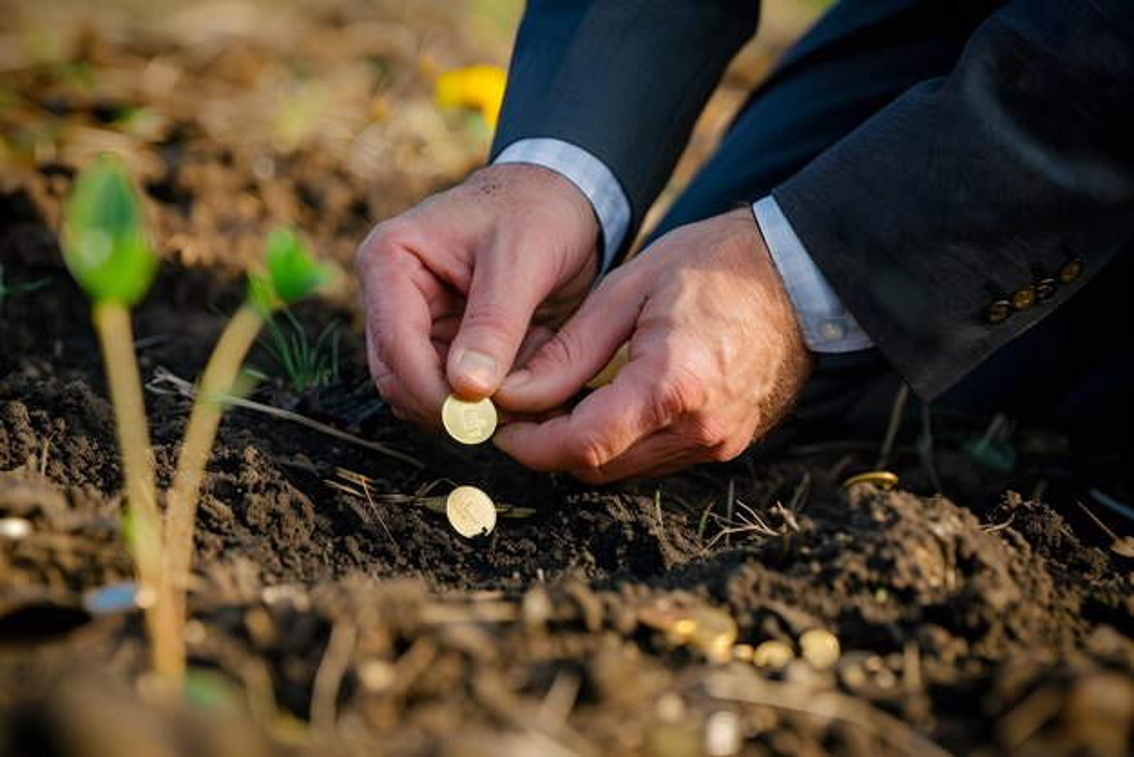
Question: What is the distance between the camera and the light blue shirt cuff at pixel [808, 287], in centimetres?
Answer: 65.0

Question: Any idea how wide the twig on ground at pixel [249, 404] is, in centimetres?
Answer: 0.3

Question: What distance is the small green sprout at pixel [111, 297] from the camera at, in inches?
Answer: 18.7

